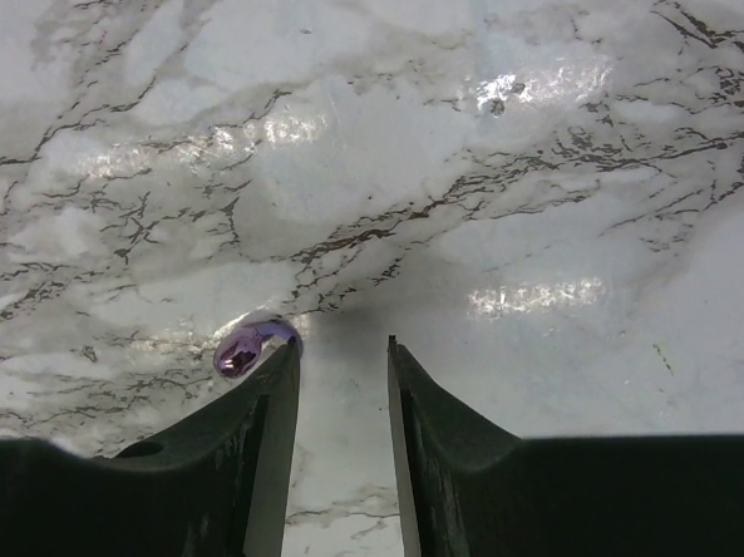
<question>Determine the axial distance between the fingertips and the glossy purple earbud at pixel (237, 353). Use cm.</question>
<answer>To be level with the glossy purple earbud at pixel (237, 353), the gripper must still advance 1.1 centimetres.</answer>
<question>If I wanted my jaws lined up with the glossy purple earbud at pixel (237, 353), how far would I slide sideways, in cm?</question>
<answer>To be in line with the glossy purple earbud at pixel (237, 353), the fingertips should slide 3.6 centimetres to the left.</answer>
